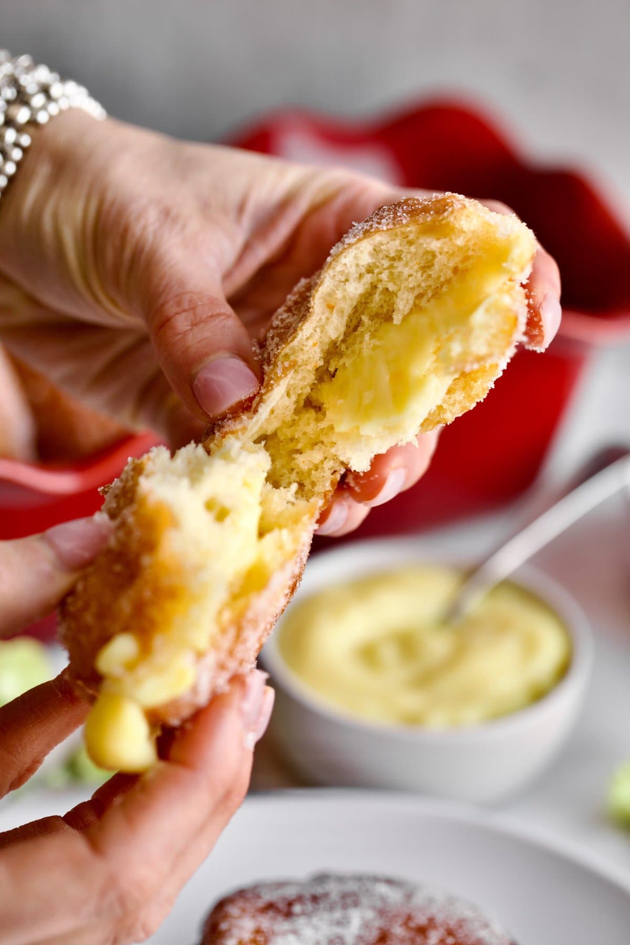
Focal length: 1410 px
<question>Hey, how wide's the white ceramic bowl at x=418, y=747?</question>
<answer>9.1 centimeters.</answer>
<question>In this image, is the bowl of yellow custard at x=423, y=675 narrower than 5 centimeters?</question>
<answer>No.</answer>
